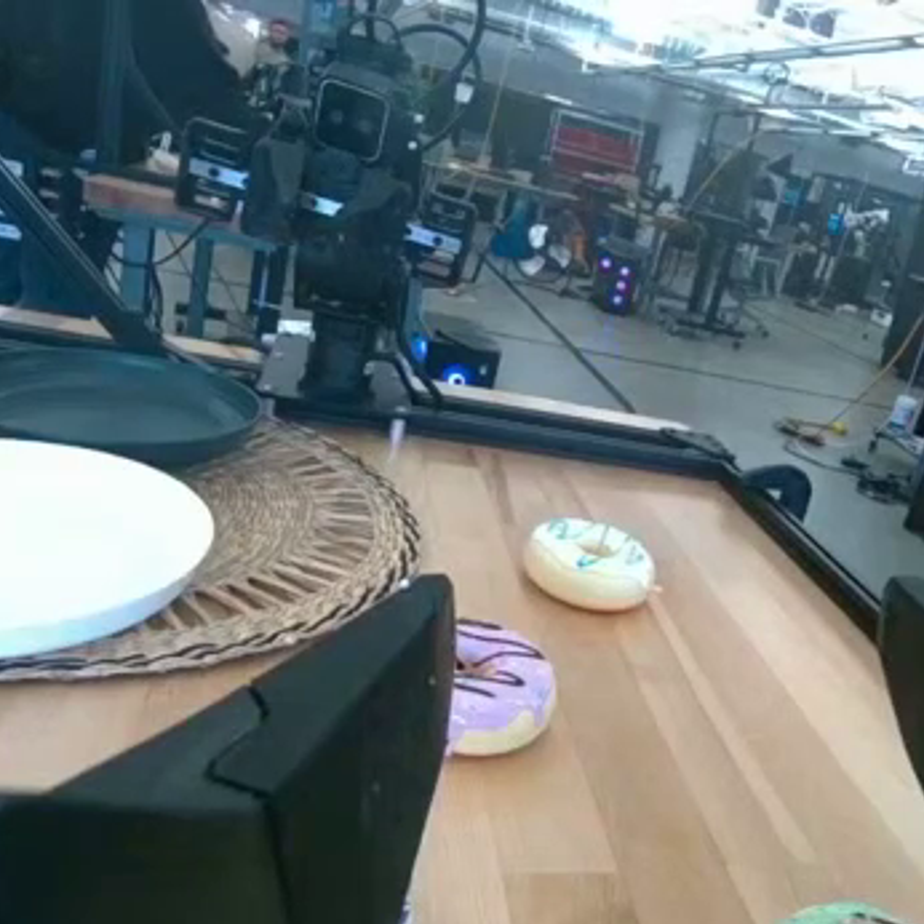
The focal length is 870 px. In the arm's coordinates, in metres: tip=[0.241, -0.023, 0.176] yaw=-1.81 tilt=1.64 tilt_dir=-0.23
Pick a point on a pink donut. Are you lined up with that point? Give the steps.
Pink donut: pixel (503, 679)
Where the gripper would land if it went straight down: below the image
Gap right in the image ≈ -0.002 m
Gap up in the image ≈ 0.246 m
Image right, in the arm's axes = (cos(yaw), sin(yaw)) = (cos(-1.81), sin(-1.81)) = (-0.237, -0.972)
Image up, in the arm's axes = (-sin(yaw), cos(yaw)) = (0.972, -0.237)
Move = gap right × image right + gap up × image up = -0.002 × (-0.237, -0.972) + 0.246 × (0.972, -0.237) = (0.240, -0.056) m
Target = tip + move = (0.241, -0.023) + (0.240, -0.056) = (0.481, -0.079) m
Distance to move = √(0.240² + (-0.056)²) = 0.246 m
Lined up (within 0.02 m)? 0.246 ≥ 0.02, so no
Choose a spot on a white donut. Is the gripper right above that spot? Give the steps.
White donut: pixel (586, 559)
Where the gripper would land if it went straight down: below the image
Gap right in the image ≈ 0.038 m
Gap up in the image ≈ 0.401 m
Image right, in the arm's axes = (cos(yaw), sin(yaw)) = (cos(-1.81), sin(-1.81)) = (-0.237, -0.972)
Image up, in the arm's axes = (-sin(yaw), cos(yaw)) = (0.972, -0.237)
Move = gap right × image right + gap up × image up = 0.038 × (-0.237, -0.972) + 0.401 × (0.972, -0.237) = (0.381, -0.132) m
Target = tip + move = (0.241, -0.023) + (0.381, -0.132) = (0.622, -0.155) m
Distance to move = √(0.381² + (-0.132)²) = 0.403 m
Lined up (within 0.02 m)? 0.403 ≥ 0.02, so no
